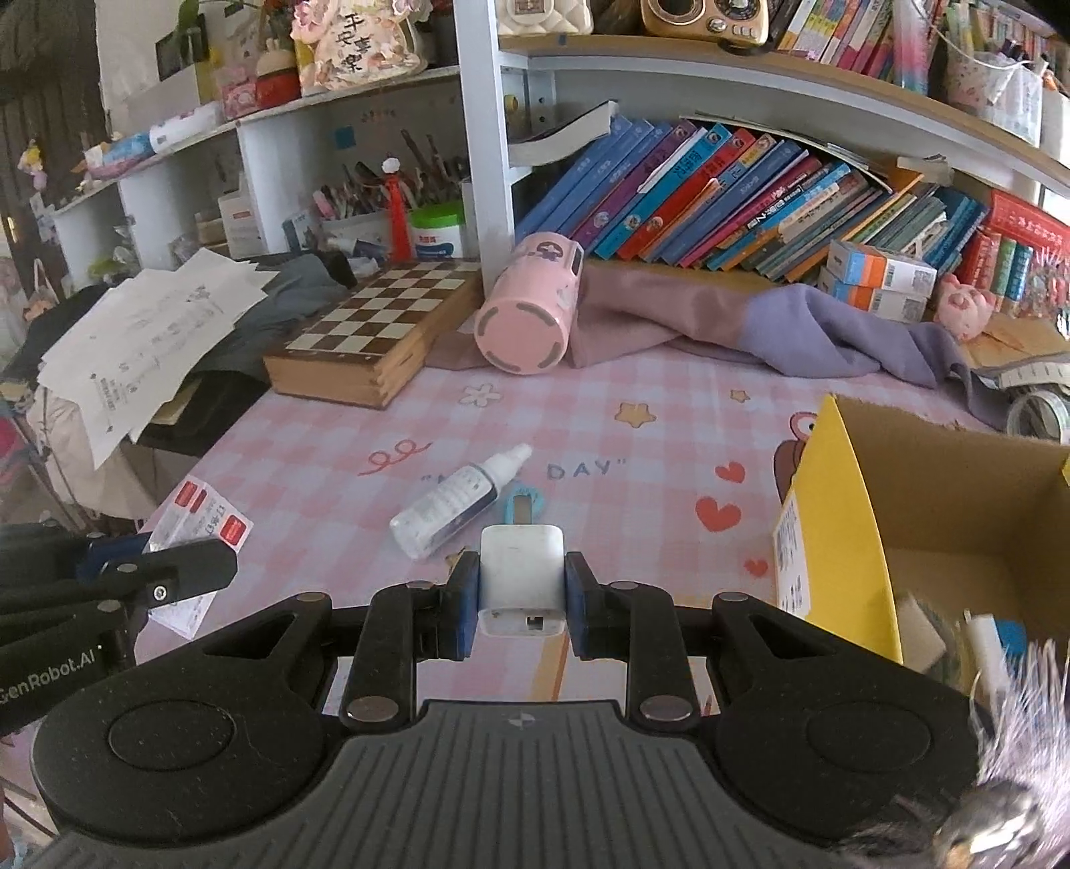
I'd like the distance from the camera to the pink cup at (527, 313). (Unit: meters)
0.432 m
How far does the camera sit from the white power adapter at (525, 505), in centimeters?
34.4 cm
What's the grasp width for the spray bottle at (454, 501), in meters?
0.031 m
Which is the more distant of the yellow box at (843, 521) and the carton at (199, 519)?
The yellow box
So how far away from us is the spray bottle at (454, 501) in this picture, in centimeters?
32.5 cm
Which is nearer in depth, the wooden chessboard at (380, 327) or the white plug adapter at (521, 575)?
The white plug adapter
